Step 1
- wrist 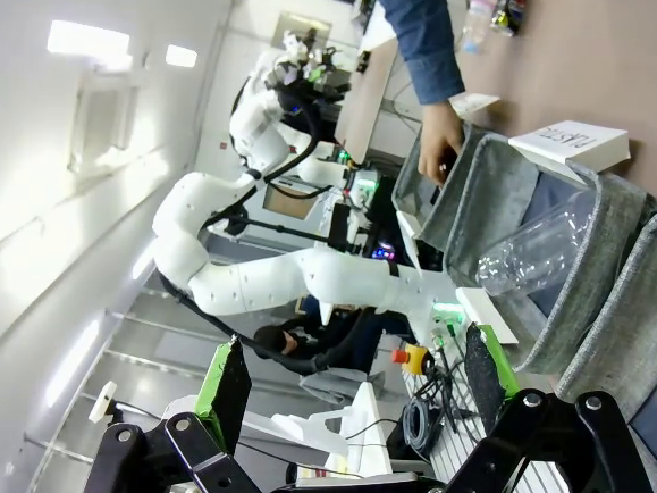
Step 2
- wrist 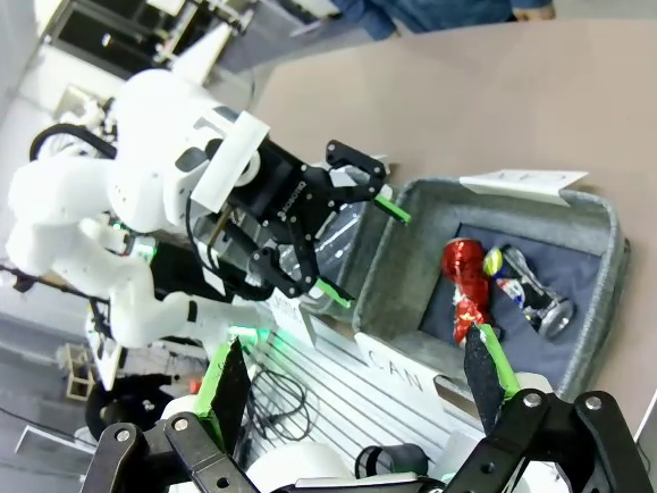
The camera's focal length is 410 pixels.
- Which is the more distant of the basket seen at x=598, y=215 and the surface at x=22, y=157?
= surface at x=22, y=157
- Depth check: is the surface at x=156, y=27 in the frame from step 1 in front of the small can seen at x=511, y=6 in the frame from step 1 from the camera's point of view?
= no
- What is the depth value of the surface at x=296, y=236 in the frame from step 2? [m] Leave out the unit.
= 0.37
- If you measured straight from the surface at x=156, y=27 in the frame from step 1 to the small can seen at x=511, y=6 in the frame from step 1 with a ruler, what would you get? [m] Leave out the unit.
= 3.62
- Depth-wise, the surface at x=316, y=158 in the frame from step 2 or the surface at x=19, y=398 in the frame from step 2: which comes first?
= surface at x=316, y=158 in the frame from step 2
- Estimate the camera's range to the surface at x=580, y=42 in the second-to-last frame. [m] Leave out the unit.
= 0.48
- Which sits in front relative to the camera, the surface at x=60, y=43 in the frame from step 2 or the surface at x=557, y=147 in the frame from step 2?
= surface at x=557, y=147 in the frame from step 2
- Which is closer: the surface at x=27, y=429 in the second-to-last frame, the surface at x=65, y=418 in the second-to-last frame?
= surface at x=27, y=429 in the second-to-last frame
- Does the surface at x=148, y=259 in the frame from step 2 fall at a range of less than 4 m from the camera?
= yes
